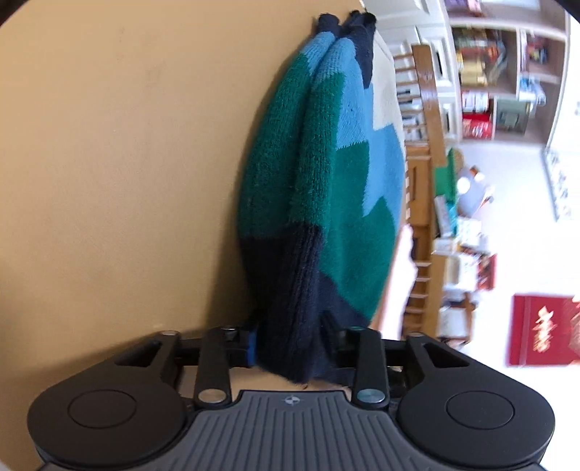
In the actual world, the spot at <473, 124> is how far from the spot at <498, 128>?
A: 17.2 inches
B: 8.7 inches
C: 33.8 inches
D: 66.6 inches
B

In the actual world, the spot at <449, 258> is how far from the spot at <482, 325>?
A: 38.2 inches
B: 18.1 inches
B

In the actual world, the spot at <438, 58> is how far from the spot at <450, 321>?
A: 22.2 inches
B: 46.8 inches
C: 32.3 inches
B

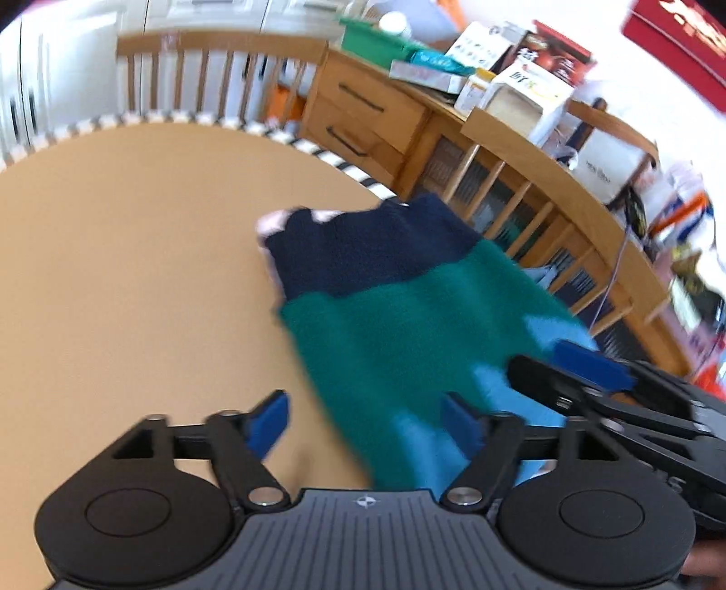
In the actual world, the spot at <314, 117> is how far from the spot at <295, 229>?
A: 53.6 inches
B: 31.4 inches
B

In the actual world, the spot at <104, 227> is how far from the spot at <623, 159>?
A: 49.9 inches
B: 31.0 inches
B

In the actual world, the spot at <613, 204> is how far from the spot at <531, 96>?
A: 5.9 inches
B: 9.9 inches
B

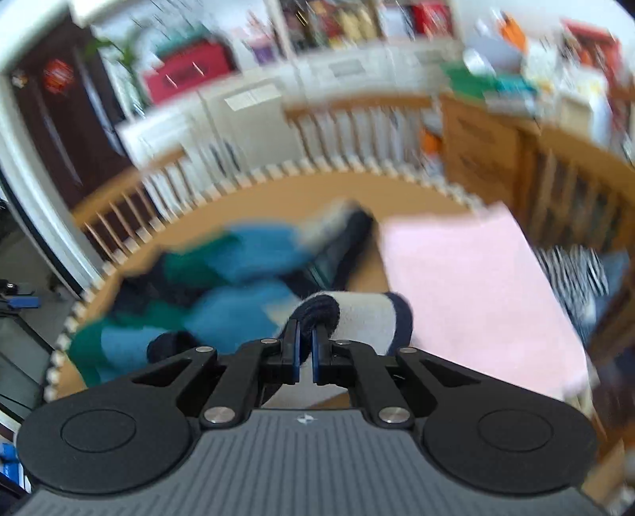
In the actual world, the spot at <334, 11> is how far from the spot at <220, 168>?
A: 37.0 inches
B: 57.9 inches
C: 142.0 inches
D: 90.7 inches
A

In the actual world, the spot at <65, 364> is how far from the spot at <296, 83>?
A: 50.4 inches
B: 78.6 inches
A

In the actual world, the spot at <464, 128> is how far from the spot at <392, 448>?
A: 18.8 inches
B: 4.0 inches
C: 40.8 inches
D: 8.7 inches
C

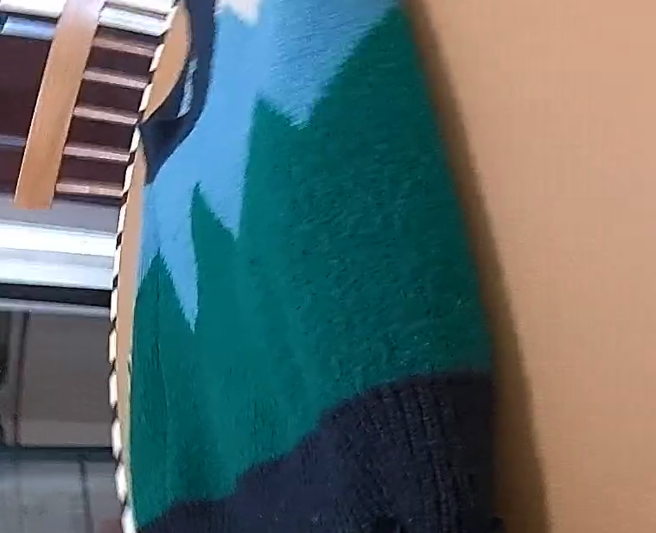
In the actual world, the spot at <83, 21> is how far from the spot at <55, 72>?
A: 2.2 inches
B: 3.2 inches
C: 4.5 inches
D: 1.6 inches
B

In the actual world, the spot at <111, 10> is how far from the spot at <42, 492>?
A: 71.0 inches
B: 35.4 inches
A

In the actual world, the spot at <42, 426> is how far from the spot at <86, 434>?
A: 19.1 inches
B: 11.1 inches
B

